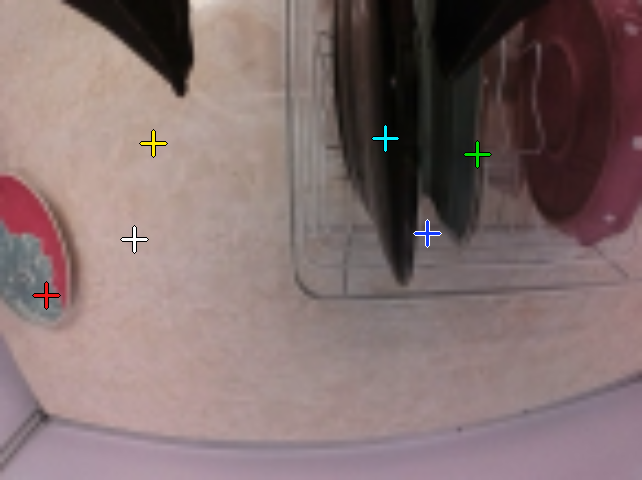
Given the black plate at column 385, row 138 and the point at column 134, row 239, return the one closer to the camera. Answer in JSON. {"value": "black plate at column 385, row 138"}
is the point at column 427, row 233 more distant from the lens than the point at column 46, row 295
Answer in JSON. {"value": false}
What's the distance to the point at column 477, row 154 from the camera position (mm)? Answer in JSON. {"value_mm": 115}
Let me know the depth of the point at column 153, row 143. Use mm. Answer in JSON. {"value_mm": 317}
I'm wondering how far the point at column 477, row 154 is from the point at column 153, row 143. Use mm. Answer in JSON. {"value_mm": 305}
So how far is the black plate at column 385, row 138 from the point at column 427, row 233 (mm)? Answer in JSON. {"value_mm": 245}
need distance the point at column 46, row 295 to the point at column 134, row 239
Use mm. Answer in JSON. {"value_mm": 184}
